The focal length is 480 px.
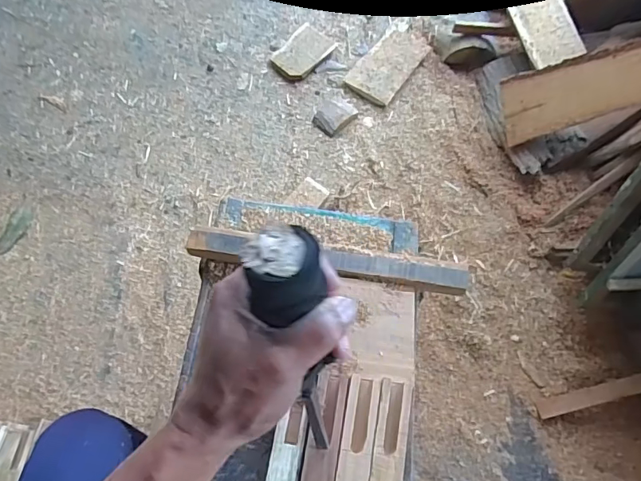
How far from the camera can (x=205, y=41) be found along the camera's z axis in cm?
137.8

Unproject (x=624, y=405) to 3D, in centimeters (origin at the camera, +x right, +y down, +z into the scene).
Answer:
(62.9, 34.2, 99.0)

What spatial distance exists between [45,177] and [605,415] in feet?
4.609

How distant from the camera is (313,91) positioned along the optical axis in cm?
131.0

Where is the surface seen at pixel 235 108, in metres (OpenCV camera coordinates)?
(-0.228, -0.354, 1.283)

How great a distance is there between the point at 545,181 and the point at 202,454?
3.600 feet

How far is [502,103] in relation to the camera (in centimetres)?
120.0

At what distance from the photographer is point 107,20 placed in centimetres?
141.8

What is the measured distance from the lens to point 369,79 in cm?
130.4

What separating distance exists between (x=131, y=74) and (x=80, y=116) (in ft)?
0.590

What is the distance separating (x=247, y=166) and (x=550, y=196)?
0.735 metres

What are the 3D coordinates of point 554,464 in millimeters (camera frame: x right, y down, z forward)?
(463, 444, 947)

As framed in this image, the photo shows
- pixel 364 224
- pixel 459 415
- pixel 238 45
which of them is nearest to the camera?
pixel 364 224

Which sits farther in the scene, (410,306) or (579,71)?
(579,71)

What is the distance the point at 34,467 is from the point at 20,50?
4.263ft

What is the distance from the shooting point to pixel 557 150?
1126 mm

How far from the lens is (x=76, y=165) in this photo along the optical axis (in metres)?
1.214

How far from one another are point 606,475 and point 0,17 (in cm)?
194.7

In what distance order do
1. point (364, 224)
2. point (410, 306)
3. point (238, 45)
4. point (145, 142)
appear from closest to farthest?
point (410, 306), point (364, 224), point (145, 142), point (238, 45)

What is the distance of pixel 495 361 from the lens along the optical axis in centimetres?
102.5

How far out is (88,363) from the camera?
100.7 centimetres

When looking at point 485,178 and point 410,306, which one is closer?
point 410,306

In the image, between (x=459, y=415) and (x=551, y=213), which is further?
(x=551, y=213)
